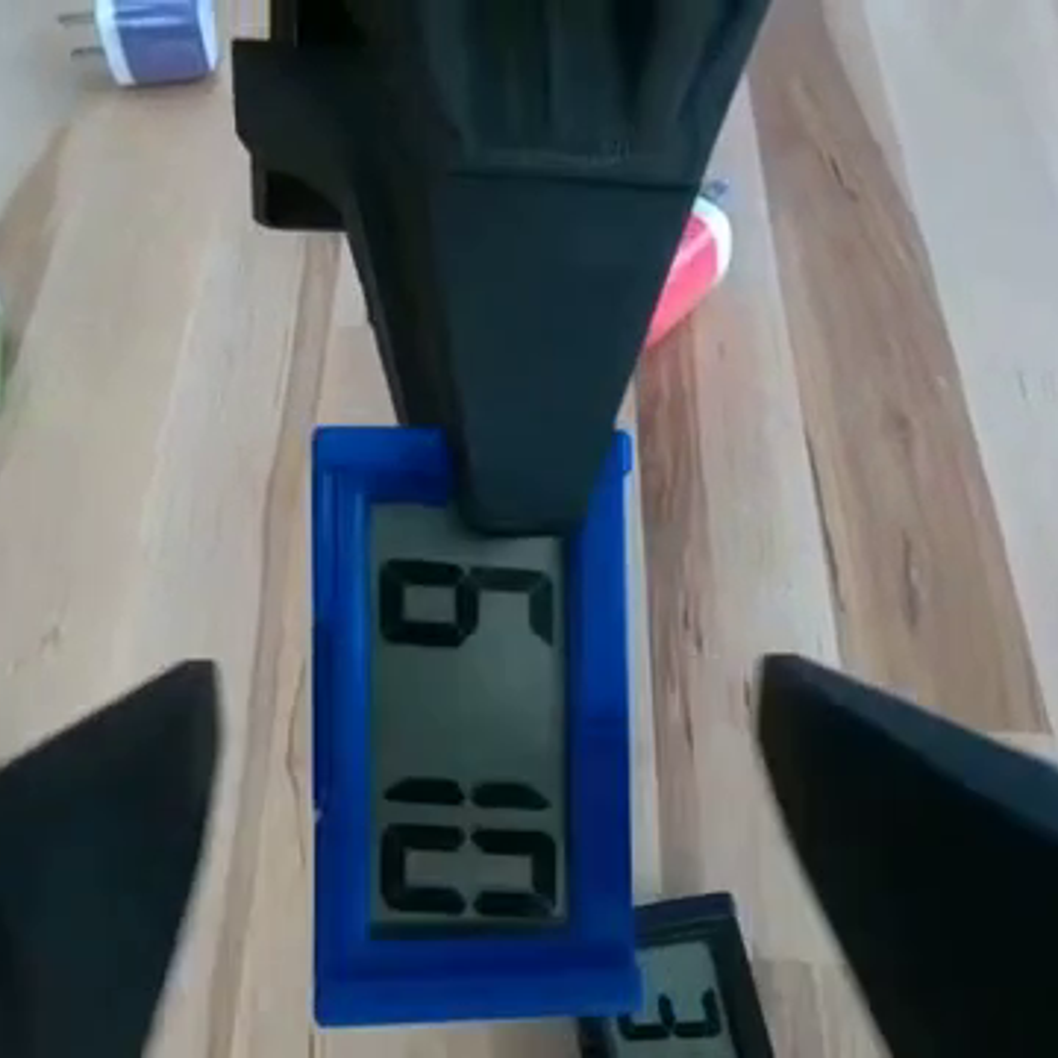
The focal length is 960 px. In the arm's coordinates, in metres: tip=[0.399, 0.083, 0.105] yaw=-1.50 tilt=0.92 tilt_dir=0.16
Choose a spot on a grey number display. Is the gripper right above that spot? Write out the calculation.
Grey number display: at (471, 733)
Spot straight below the gripper: (513, 689)
Gap right in the image ≈ -0.005 m
Gap up in the image ≈ -0.010 m
Image right, in the arm's axes = (cos(yaw), sin(yaw)) = (cos(-1.50), sin(-1.50)) = (0.071, -0.997)
Image up, in the arm's axes = (-sin(yaw), cos(yaw)) = (0.997, 0.071)
Move = gap right × image right + gap up × image up = -0.005 × (0.071, -0.997) + (-0.010) × (0.997, 0.071) = (-0.010, 0.004) m
New position = tip + move = (0.399, 0.083) + (-0.010, 0.004) = (0.389, 0.087) m
Distance to move = √((-0.010)² + 0.004²) = 0.011 m
Lined up (within 0.02 m)? 0.011 < 0.02, so yes
